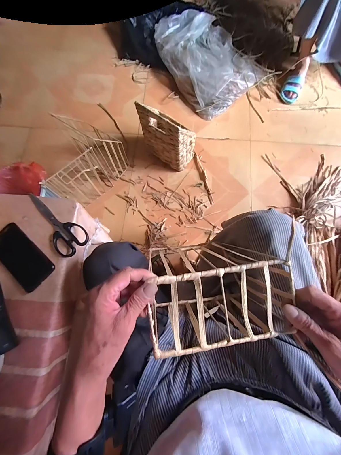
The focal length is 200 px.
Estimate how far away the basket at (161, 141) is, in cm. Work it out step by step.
Edge pixels: (134, 104), (195, 144)
Physical size parallel to the image plane ≈ 32.2 cm
Apparent size = √((195 - 134)² + (144 - 104)²) = 73 px
Distance from the camera = focal length × physical size / apparent size = 200 × 32.2 / 73 = 88.2 cm
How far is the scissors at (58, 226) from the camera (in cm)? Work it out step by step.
Edge pixels: (33, 195), (65, 257)
Physical size parallel to the image plane ≈ 16.6 cm
Apparent size = √((65 - 33)² + (257 - 195)²) = 70 px
Distance from the camera = focal length × physical size / apparent size = 200 × 16.6 / 70 = 47.4 cm
